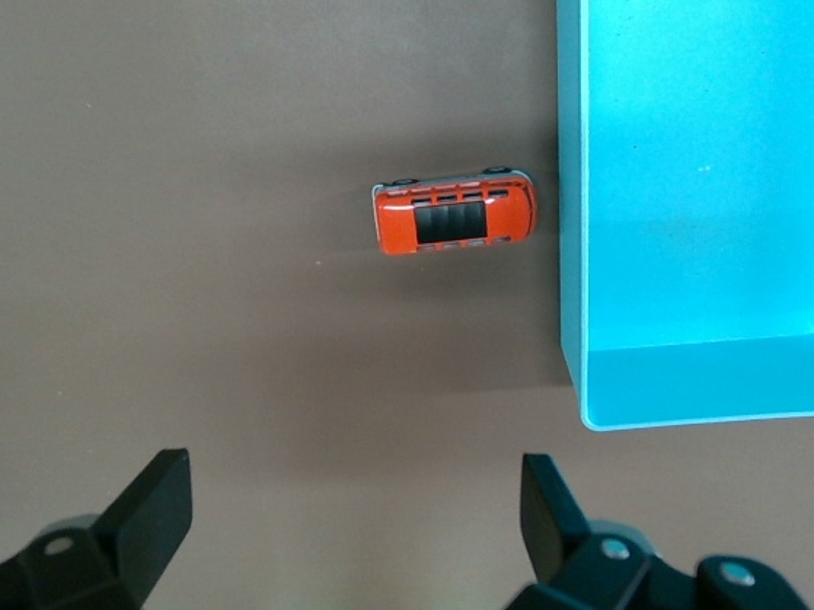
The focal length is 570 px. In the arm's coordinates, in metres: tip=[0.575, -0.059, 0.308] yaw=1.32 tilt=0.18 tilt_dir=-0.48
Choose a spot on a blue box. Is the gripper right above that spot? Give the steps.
Blue box: at (709, 26)
Going straight down, the gripper lands at: (393, 244)
Gap right in the picture ≈ 0.228 m
Gap up in the picture ≈ 0.149 m
Picture right, in the arm's axes = (cos(yaw), sin(yaw)) = (cos(1.32), sin(1.32)) = (0.248, 0.969)
Picture up, in the arm's axes = (-sin(yaw), cos(yaw)) = (-0.969, 0.248)
Move = gap right × picture right + gap up × picture up = 0.228 × (0.248, 0.969) + 0.149 × (-0.969, 0.248) = (-0.088, 0.258) m
New position = tip + move = (0.575, -0.059) + (-0.088, 0.258) = (0.487, 0.199) m
Length of the move = √((-0.088)² + 0.258²) = 0.273 m
Lined up (within 0.02 m)? 0.273 ≥ 0.02, so no
